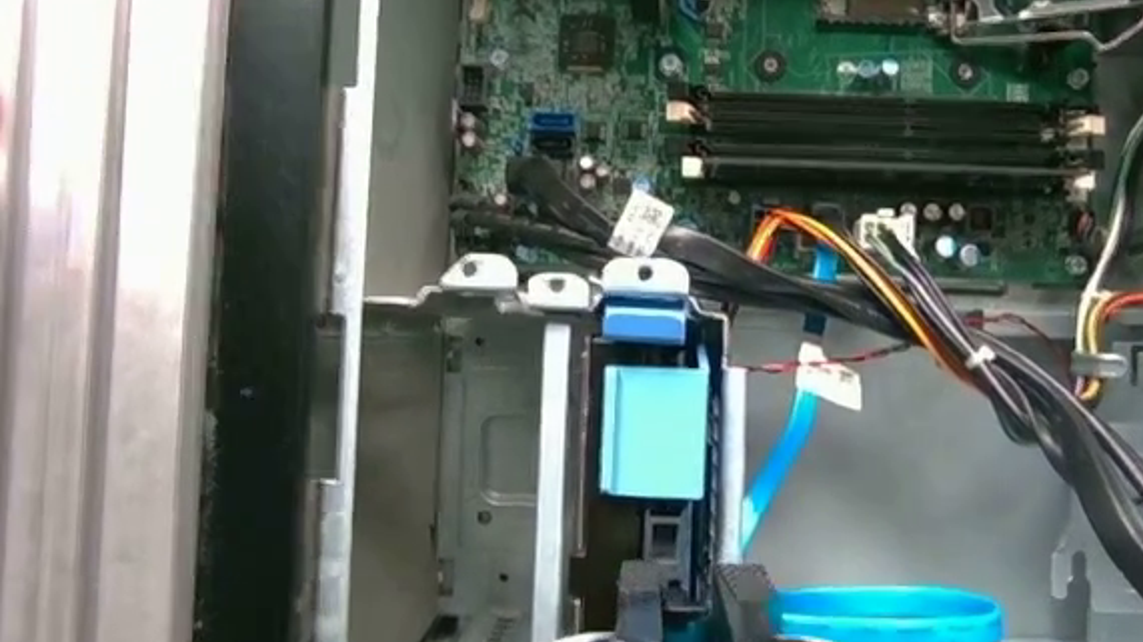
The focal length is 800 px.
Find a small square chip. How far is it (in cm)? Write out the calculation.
Position in the image: (585, 47)
Endpoints: (587, 15), (587, 71)
Size in the image = 71 - 15 = 56 px
Real size ≈ 2.2 cm
Depth = focal length · real size / size in the image = 800 · 2.2 / 56 = 31.4 cm
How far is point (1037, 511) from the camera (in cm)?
31.4
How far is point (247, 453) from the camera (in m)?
0.15
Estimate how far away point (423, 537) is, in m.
0.28
